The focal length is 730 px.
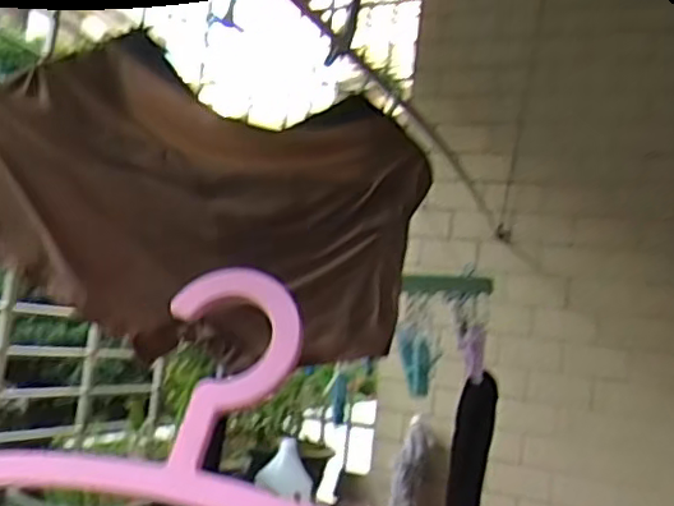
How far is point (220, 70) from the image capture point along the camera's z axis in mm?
2427

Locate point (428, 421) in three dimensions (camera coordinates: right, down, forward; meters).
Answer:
(0.292, 0.537, 2.364)

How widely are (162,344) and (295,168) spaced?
0.179 metres

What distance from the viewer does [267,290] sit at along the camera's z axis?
377 millimetres

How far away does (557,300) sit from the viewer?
223.7 cm

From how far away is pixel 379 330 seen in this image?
0.624 metres

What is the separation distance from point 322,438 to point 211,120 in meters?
2.127

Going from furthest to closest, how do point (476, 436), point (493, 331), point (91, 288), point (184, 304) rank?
point (493, 331) → point (476, 436) → point (91, 288) → point (184, 304)

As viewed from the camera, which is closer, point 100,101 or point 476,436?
point 100,101

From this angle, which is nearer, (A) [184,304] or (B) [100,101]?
(A) [184,304]

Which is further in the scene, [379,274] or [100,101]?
[379,274]

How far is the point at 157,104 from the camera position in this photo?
0.587 metres

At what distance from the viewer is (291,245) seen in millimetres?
614

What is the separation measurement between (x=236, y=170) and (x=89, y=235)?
0.127 meters

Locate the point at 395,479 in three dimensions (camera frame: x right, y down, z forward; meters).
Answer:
(0.178, 0.697, 2.268)

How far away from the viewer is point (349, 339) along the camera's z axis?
620 millimetres

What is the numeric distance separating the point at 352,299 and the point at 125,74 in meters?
0.262

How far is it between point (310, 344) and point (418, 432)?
1.781 m

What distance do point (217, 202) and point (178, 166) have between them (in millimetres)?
43

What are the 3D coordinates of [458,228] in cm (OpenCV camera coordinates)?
(39.0, -8.0, 237.0)

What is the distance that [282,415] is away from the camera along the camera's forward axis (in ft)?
7.882

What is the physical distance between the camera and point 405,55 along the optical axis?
2.515 meters

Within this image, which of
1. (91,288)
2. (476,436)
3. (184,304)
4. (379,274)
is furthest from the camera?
(476,436)
